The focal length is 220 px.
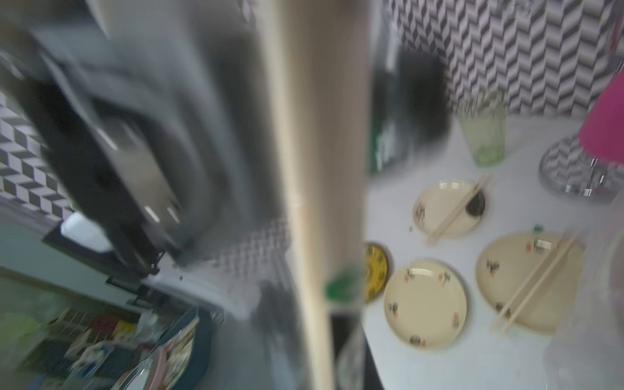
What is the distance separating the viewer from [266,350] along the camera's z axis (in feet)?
1.775

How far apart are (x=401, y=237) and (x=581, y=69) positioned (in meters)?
0.434

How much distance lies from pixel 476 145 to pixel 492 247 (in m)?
0.202

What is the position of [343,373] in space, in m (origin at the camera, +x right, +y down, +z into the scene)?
(0.005, 0.049, 0.067)

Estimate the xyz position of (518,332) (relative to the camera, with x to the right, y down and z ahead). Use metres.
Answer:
(0.276, 0.175, 0.315)

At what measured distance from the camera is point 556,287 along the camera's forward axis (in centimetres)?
31.7

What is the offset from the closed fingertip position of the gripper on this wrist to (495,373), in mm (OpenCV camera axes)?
(233, 172, 209)

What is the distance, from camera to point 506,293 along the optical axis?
34.6 cm

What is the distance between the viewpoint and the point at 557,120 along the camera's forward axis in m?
0.482

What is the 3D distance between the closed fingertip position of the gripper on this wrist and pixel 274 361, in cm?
52.7

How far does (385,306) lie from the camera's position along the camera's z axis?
438mm

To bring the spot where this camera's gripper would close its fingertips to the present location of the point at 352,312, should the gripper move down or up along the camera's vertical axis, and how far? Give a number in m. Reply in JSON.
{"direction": "up", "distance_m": 0.020}

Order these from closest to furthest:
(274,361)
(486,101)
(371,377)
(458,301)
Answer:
(371,377), (458,301), (486,101), (274,361)

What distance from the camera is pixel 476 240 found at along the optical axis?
42.5 cm

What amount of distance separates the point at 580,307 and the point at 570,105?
0.386m

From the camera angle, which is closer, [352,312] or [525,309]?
[352,312]

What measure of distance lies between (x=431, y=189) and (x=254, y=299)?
1.617 feet

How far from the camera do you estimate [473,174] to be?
1.703ft

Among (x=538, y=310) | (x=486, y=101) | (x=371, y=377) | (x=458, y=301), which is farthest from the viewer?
(x=486, y=101)

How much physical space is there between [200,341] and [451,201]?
0.774 metres

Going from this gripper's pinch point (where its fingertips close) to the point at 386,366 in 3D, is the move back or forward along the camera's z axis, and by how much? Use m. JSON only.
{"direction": "forward", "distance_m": 0.289}

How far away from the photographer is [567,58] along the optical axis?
395 mm

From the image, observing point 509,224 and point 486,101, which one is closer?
point 509,224

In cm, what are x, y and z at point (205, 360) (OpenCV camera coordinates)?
(-35.4, 41.9, 62.1)

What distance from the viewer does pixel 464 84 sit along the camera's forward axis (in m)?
0.594

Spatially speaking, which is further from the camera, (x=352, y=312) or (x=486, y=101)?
(x=486, y=101)

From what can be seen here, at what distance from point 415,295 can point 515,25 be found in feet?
1.727
